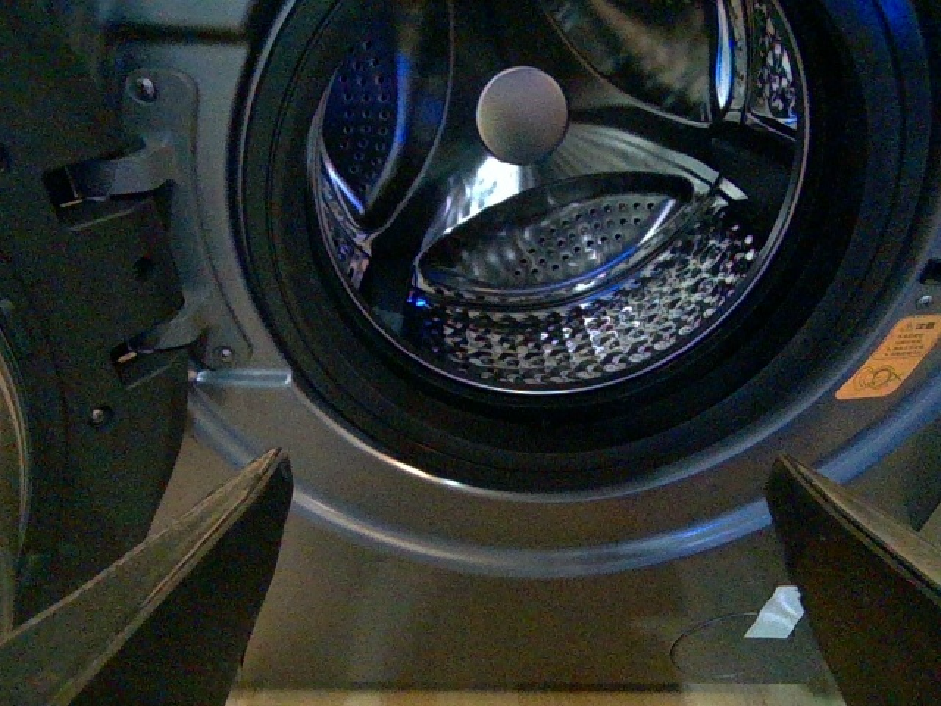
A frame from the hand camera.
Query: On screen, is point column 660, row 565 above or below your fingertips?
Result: below
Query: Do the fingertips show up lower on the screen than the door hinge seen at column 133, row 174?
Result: yes
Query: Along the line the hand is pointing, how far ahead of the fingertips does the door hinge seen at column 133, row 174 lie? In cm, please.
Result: 19.0 cm
